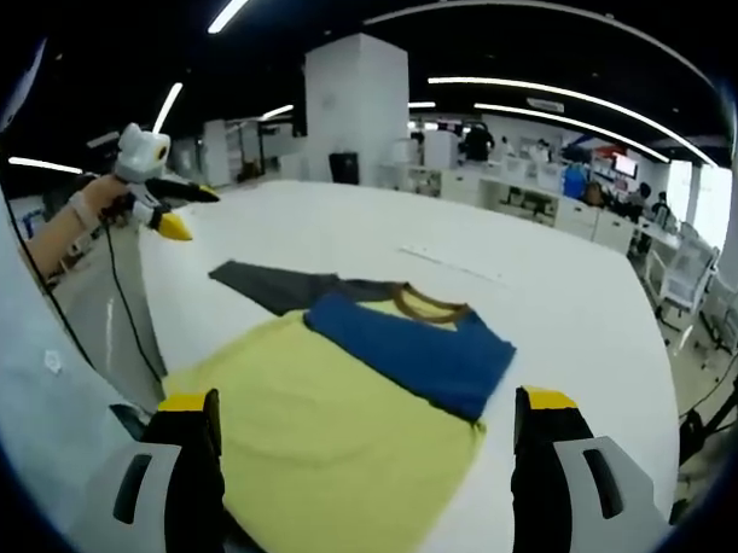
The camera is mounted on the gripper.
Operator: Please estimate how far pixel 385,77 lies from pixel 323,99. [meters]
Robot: 0.866m
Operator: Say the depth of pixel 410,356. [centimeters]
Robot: 33.2cm
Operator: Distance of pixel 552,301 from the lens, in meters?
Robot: 0.432m
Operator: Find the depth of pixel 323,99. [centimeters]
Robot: 272.8cm
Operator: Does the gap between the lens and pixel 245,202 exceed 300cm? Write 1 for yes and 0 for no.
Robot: 0
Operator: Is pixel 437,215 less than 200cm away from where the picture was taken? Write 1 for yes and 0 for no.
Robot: 1
